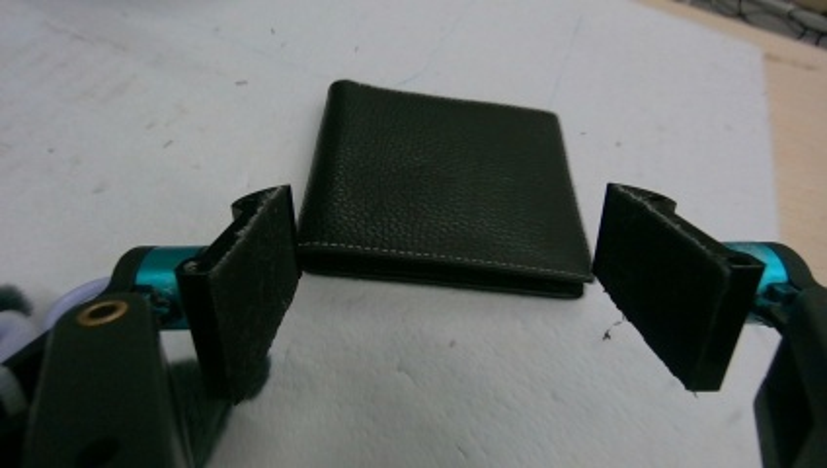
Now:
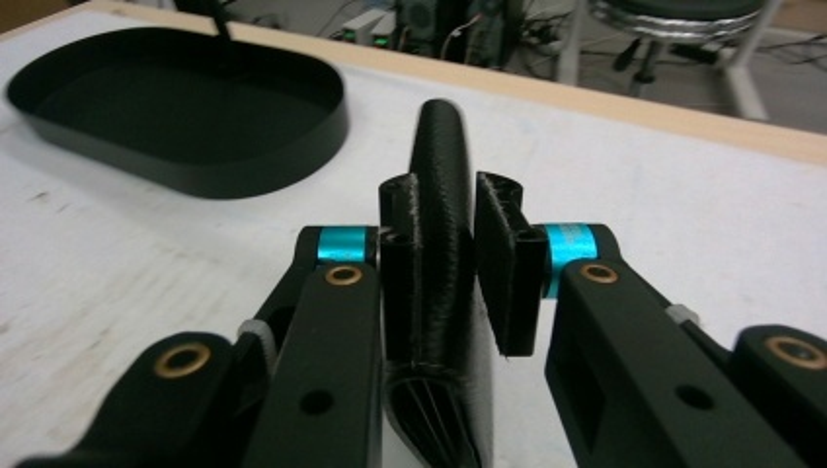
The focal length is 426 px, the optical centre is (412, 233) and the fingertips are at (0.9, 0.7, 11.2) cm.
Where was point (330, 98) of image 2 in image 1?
out of view
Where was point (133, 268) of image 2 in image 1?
[15, 42]
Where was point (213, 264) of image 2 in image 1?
[118, 49]
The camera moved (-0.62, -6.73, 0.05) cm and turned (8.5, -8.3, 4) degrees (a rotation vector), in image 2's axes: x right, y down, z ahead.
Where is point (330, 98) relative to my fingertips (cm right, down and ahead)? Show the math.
In image 1: out of view, so can't triangulate
Depth by eye ≈ 33.8 cm
Right of the camera = (x - centre x) · depth / focal length = (330 - 412) · 33.8 / 426 = -6.5 cm
Down from the camera = (y - centre y) · depth / focal length = (98 - 233) · 33.8 / 426 = -10.7 cm
From the fingertips = (right, down, depth) - fingertips = (-6.5, -10.7, 33.8) - (0.9, 0.7, 11.2) = (-7.4, -11.4, 22.6) cm
Between the fingers? no
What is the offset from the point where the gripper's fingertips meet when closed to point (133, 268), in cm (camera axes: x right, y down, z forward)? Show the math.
In image 1: (15, 42)
Lens distortion: small
Corrected for the turn = (15, 42) rotated by (-8.5, 8.3, -4) degrees = (123, 151)
Parallax in y = 151 - 268 = -117 px
Pixels from centre = 151 - 233 = -82 px
Depth = (focal length · move down - pixels from centre · move ahead) / parallax = (426 · (-6.73) - (-82) · 0.05) / (-117) = (-2866.98 - (-4.1)) / (-117) = -2862.88 / (-117) = 24.5 cm
Right of the camera ≈ -16.2 cm
Down from the camera ≈ 2.0 cm
From the fingertips = (right, down, depth) - fingertips = (-16.2, 2.0, 24.5) - (0.9, 0.7, 11.2) = (-17.1, 1.3, 13.3) cm
Between the fingers? no
